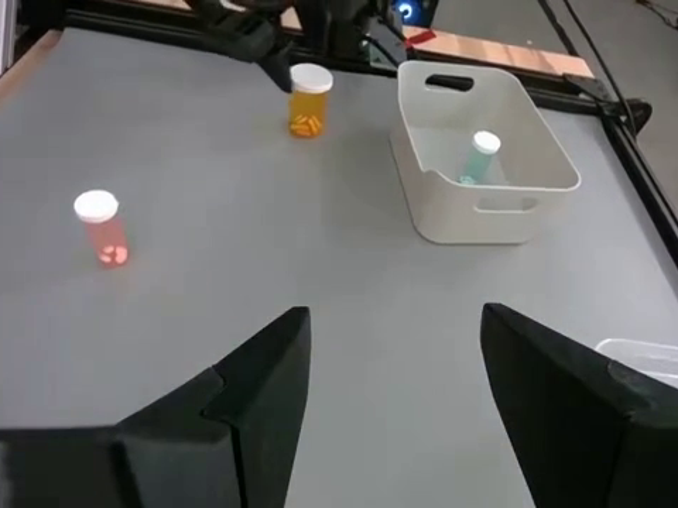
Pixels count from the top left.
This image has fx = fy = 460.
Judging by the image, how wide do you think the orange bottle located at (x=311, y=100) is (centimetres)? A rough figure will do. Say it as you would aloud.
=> Four centimetres
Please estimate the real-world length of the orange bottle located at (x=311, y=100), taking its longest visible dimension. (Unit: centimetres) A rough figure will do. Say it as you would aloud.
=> Eight centimetres
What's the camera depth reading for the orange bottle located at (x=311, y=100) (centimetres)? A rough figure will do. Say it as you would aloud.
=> Forty-seven centimetres
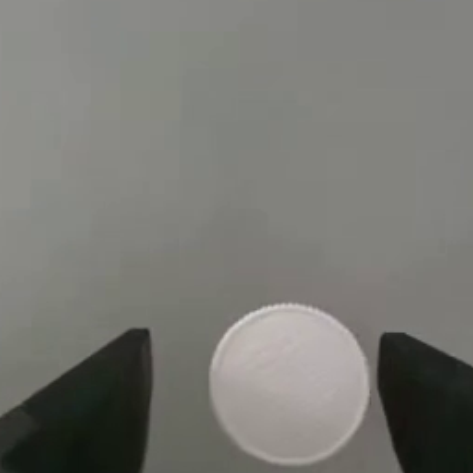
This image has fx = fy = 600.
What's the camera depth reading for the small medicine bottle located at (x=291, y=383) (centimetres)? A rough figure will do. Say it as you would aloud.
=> Nine centimetres
